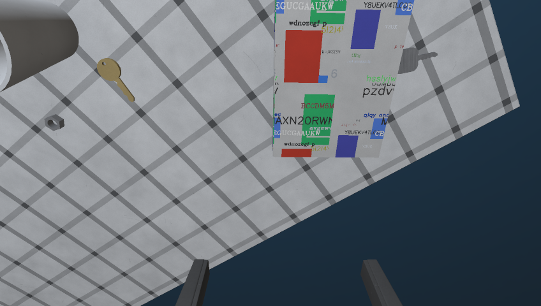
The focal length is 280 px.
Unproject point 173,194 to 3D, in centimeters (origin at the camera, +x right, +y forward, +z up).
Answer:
(-13.4, 38.1, -5.8)

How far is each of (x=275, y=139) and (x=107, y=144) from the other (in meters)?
0.212

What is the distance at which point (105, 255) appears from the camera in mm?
437

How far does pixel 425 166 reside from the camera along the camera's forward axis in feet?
4.691

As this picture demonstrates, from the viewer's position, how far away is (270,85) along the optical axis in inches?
12.22

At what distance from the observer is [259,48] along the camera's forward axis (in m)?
0.292

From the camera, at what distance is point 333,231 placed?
5.386ft

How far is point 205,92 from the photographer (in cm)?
31.4

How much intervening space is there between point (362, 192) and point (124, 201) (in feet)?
4.377

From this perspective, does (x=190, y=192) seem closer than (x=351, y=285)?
Yes

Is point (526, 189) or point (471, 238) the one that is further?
point (471, 238)

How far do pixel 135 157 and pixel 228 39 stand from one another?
19.1 cm

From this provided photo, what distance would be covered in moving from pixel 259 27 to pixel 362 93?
0.125 metres

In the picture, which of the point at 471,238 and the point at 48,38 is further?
the point at 471,238

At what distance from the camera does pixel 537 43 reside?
3.766 feet

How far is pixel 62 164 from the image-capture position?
1.173 feet

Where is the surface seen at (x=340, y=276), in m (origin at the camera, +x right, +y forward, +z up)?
(0.468, 1.831, -0.819)
